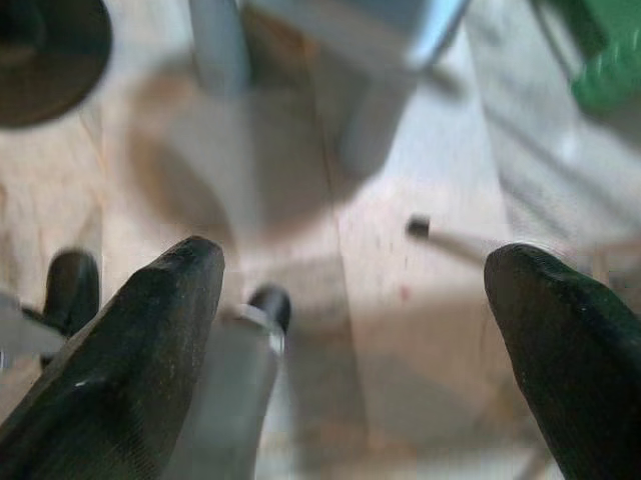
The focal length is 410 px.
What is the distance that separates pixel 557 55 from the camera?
2.422 feet

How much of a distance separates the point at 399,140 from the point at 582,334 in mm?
653

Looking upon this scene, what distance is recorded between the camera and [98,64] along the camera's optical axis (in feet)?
2.092

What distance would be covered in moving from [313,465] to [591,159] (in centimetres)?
70.4

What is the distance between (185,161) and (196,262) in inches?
23.71

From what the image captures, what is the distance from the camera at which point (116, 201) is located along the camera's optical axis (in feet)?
2.060

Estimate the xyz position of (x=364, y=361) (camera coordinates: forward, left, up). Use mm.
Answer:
(637, -70, -202)

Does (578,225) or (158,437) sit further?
(578,225)

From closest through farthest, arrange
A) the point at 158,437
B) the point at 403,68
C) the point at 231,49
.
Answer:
the point at 158,437
the point at 403,68
the point at 231,49

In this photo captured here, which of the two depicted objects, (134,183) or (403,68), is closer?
(403,68)

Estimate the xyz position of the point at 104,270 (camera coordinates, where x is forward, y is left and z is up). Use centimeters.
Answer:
(62.0, 32.8, -5.7)

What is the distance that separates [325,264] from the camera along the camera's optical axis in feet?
2.140

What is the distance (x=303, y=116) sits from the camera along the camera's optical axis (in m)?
0.677

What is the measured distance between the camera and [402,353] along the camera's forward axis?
2.115 ft

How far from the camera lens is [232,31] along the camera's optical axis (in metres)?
0.546

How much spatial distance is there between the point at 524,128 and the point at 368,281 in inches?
15.53

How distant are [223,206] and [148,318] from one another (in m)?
0.593

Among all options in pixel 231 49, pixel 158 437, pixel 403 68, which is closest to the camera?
pixel 158 437

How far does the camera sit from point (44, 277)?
0.611 metres

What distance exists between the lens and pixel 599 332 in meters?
0.062

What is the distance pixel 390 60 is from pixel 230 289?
0.408m

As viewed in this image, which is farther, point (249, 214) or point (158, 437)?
point (249, 214)

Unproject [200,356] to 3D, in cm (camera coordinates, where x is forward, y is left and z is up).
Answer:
(8.9, 2.6, -2.7)
